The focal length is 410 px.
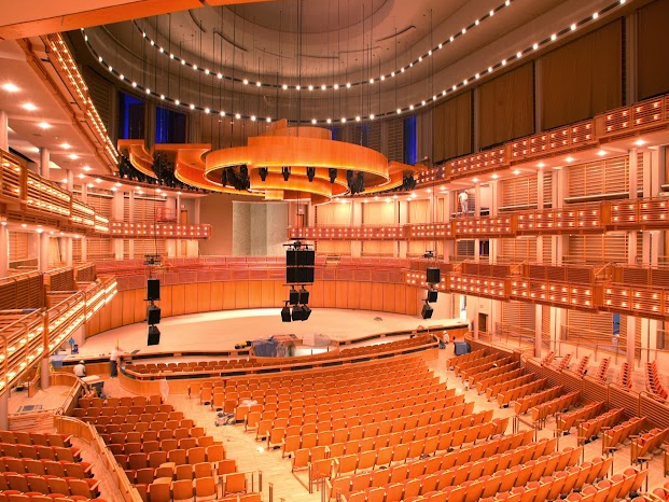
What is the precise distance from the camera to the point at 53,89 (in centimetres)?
893

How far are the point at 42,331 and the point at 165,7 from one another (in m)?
8.20

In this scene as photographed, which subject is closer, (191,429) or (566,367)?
(191,429)

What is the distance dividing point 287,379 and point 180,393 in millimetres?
3693

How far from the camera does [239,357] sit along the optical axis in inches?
692

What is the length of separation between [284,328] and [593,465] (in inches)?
634

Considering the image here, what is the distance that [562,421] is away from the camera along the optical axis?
1084 centimetres

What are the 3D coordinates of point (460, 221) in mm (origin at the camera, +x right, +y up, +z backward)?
(6250, 1463, -20028)

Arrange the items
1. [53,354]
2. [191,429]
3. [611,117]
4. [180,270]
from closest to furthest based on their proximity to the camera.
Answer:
1. [191,429]
2. [611,117]
3. [53,354]
4. [180,270]

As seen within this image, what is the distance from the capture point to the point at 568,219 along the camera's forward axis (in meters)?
15.3

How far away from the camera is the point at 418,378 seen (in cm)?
1516

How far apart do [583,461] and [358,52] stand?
2305 cm

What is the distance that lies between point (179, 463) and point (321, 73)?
24.9 m

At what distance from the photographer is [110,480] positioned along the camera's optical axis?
8.51 m

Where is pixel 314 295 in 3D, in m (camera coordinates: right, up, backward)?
(-1.34, -3.08, -28.76)

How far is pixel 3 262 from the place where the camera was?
1008 centimetres

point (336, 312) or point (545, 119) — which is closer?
point (545, 119)

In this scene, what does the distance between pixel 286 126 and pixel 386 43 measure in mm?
15218

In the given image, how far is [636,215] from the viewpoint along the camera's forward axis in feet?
43.4

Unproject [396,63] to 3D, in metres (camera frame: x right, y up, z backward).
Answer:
(3.87, 11.49, -25.08)

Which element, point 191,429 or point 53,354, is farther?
point 53,354

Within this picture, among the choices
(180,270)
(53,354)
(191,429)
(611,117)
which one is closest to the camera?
(191,429)

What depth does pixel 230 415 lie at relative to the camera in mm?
12675
